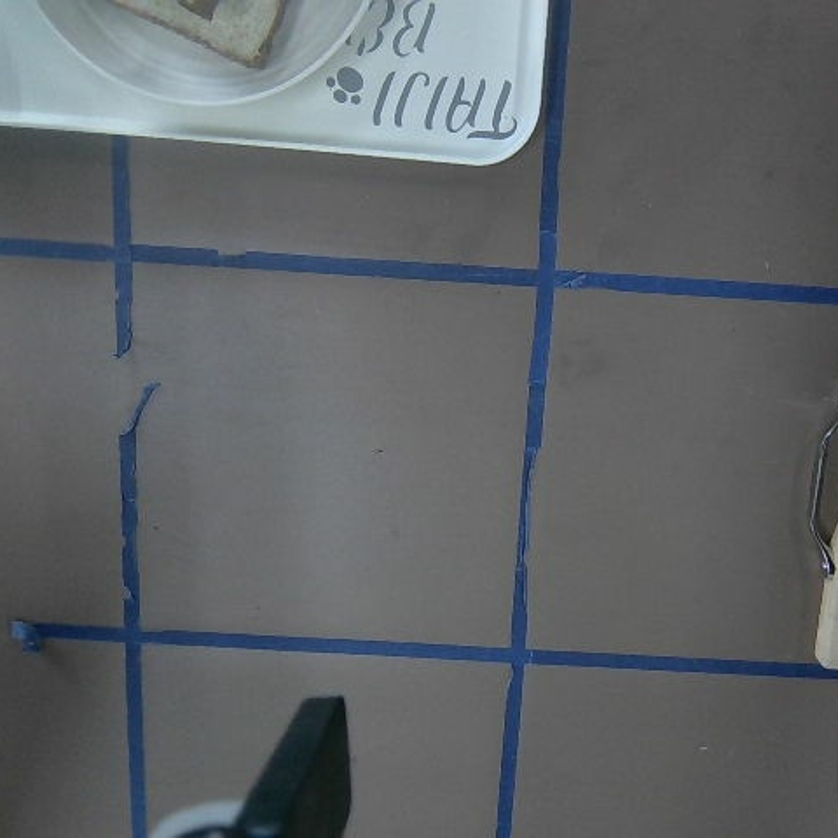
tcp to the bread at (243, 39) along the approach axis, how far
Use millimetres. 293 millimetres
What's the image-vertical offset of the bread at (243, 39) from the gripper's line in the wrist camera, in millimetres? 227 millimetres up
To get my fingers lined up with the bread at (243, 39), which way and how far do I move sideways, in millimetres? 163 millimetres to the left
